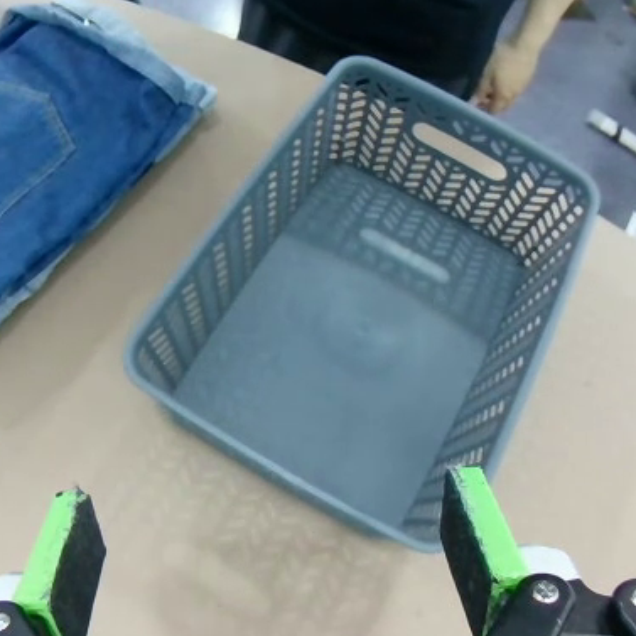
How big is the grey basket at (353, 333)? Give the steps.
Real span ≈ 22.2 cm
Edges: (229, 208), (530, 386)
Span in the image = sqrt((530 - 229)^2 + (386 - 208)^2) = 350 px
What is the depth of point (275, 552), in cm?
43.2
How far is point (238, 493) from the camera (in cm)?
44.5
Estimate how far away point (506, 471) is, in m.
0.47
